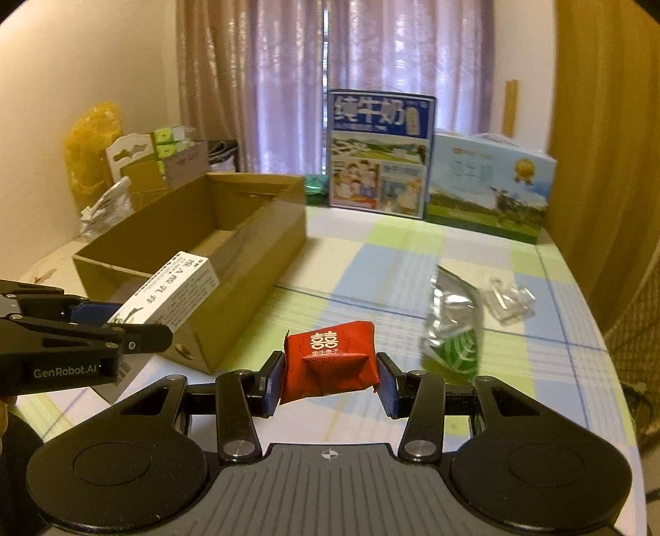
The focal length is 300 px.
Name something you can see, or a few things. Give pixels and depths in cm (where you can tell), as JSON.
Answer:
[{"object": "red candy", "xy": [330, 359], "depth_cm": 13.0}, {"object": "clear plastic wrapper", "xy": [509, 299]}]

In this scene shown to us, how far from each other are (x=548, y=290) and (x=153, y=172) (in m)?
1.337

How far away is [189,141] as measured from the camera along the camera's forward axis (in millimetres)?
1295

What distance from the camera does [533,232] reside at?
0.563 metres

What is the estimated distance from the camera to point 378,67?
1237 mm

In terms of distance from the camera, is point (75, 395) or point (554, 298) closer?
point (75, 395)

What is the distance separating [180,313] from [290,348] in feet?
0.349

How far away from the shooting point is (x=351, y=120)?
574 millimetres

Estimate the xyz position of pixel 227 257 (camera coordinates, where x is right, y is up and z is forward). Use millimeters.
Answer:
(-107, 28, 314)

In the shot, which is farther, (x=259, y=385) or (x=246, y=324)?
(x=246, y=324)

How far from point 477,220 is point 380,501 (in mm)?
664

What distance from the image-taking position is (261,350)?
1.171 ft

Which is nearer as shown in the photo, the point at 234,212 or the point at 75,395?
the point at 75,395

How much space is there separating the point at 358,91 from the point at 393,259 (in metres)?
0.350

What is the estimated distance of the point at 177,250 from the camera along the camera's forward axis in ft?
1.665

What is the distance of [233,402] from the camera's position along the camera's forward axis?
76 millimetres

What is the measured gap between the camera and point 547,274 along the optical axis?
485 mm

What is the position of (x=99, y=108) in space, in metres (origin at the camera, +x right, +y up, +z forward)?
(-1.182, 0.904, 1.055)
